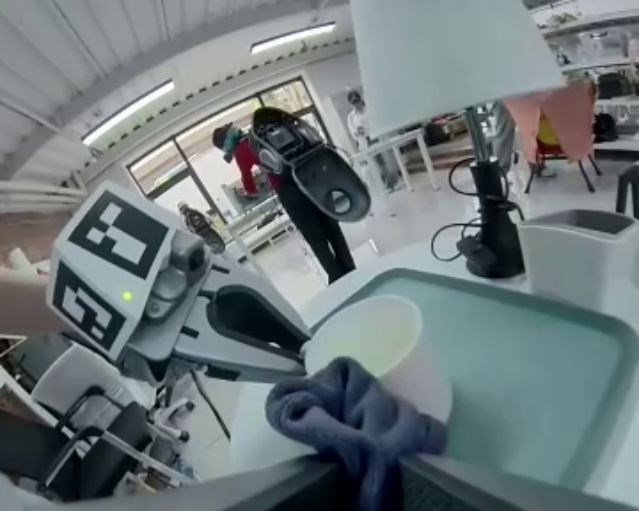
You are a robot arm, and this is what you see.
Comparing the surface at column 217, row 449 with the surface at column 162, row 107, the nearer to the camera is the surface at column 217, row 449.
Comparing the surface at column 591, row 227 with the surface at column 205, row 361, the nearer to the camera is the surface at column 205, row 361.
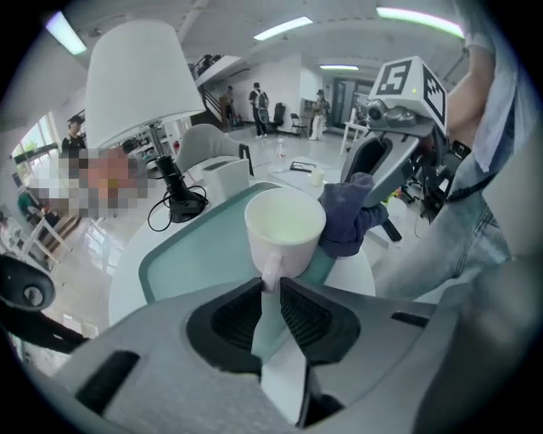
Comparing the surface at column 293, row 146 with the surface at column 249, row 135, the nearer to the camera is the surface at column 293, row 146.
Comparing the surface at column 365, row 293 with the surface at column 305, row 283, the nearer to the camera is the surface at column 305, row 283.
